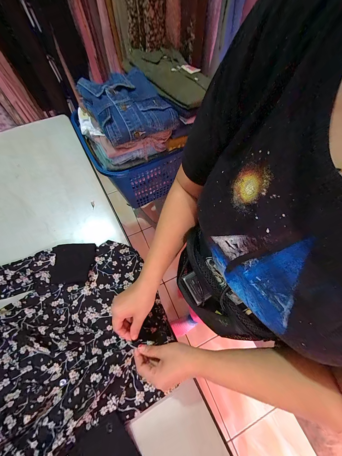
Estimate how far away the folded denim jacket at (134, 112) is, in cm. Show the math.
Endpoints: (77, 82), (178, 123)
True size ≈ 33.9 cm
Size in pixels = √((178 − 77)² + (123 − 82)²) = 109 px
Focal length ≈ 180 px
Depth = focal length × true size / size in pixels = 180 × 33.9 / 109 = 56.0 cm
